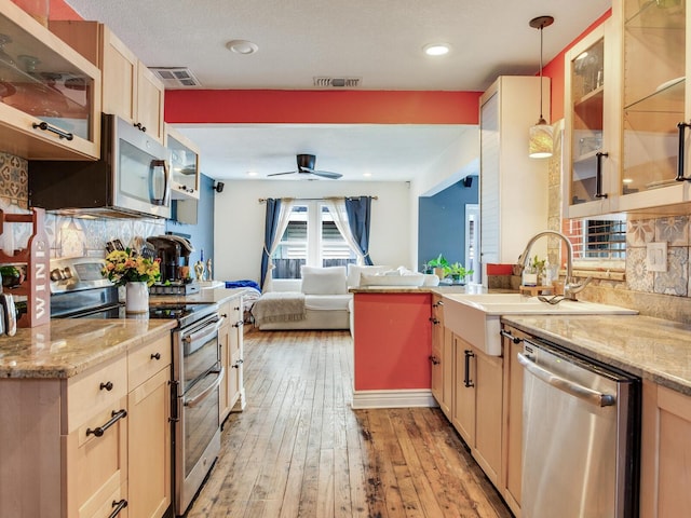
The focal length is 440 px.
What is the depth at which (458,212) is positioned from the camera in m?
7.27

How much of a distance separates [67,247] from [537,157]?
2.73 meters

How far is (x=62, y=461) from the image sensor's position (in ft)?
3.72

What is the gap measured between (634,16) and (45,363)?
232 centimetres

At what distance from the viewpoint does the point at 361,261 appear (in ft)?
26.3

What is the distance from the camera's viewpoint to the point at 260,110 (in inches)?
137

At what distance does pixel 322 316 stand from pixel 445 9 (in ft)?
15.4

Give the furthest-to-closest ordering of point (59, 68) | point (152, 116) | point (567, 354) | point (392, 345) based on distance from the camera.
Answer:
point (392, 345) > point (152, 116) > point (59, 68) > point (567, 354)

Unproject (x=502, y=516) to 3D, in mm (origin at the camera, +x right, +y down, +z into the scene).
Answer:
(689, 1130, 1923)

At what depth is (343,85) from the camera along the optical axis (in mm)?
3385

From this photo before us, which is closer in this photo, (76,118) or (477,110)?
(76,118)

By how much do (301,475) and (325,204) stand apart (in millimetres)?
6194

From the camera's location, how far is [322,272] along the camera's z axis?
22.7ft

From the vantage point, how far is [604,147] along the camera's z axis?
1.82 meters

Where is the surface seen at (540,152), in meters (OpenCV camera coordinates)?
(1.22, -0.67, 2.74)

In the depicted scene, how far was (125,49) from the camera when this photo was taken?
2.15m

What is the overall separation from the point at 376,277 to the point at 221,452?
1.97 meters

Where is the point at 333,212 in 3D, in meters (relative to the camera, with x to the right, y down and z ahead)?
(-0.23, -0.86, 8.05)

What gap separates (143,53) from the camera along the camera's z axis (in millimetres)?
2842

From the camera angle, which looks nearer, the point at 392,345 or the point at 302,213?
the point at 392,345

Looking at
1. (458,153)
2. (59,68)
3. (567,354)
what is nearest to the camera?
(567,354)

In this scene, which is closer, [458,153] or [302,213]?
[458,153]

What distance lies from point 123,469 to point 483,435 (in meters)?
1.61
